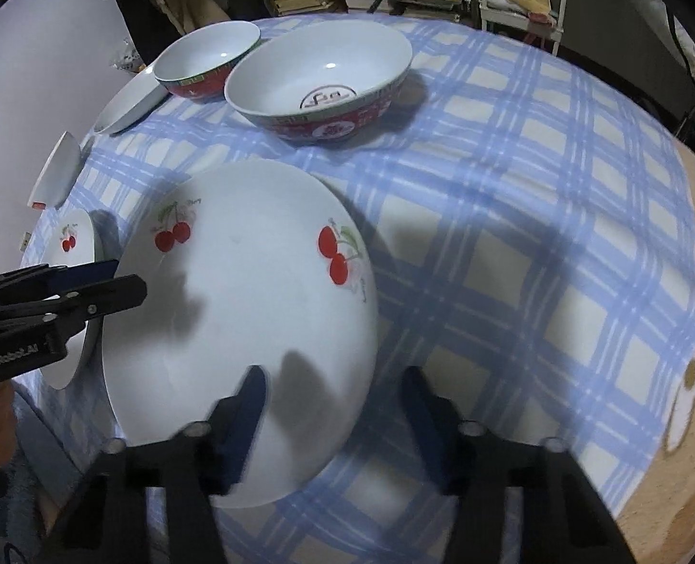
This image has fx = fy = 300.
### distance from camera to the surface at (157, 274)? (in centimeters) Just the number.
17.4

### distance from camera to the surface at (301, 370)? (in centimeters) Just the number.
13.0

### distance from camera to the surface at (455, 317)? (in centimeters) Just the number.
12.2

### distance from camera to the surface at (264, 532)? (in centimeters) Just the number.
10.9

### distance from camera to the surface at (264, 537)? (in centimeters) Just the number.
10.7

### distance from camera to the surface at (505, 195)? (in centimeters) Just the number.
12.6

